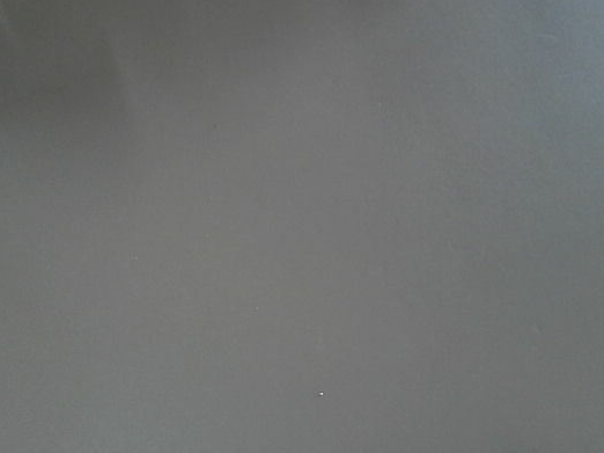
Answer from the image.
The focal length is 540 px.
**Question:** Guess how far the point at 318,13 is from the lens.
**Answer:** approx. 34.9 cm

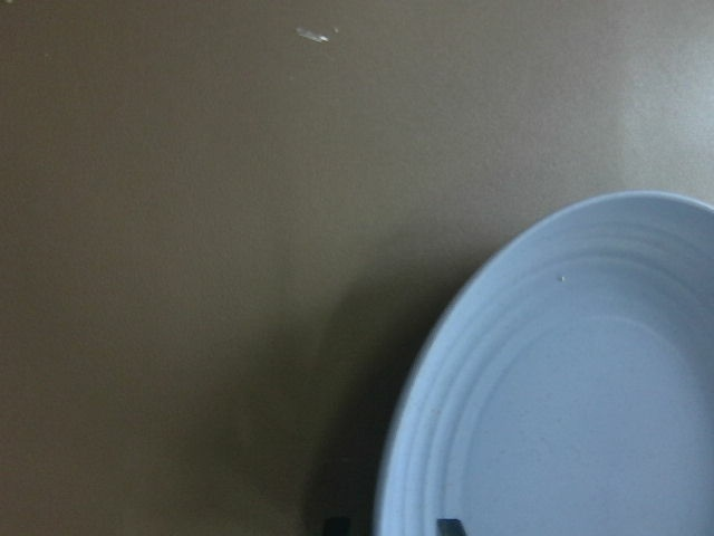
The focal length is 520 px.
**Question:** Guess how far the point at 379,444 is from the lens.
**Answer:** approx. 17.8 cm

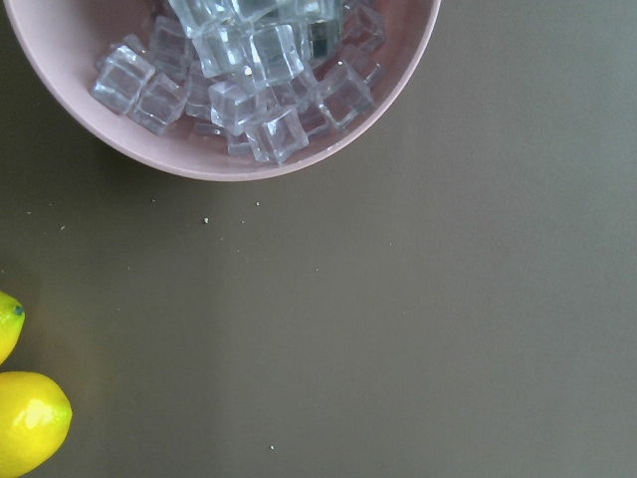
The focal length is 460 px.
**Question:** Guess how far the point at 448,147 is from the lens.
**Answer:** approx. 31.3 cm

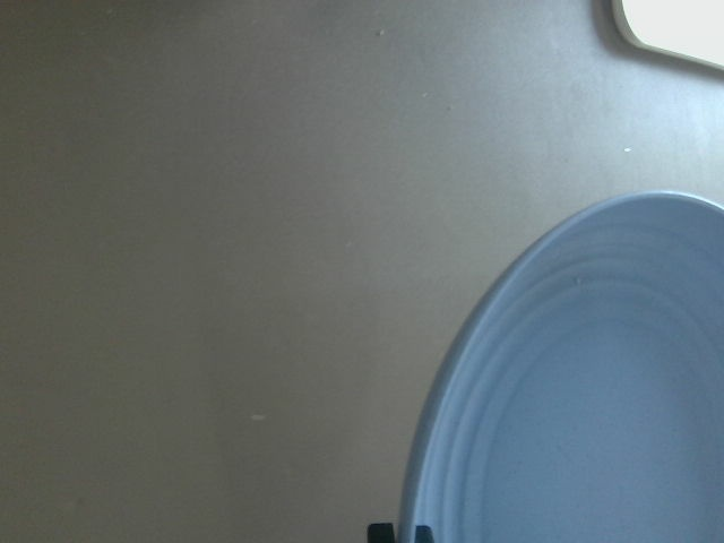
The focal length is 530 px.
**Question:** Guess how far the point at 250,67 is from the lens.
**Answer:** approx. 27.5 cm

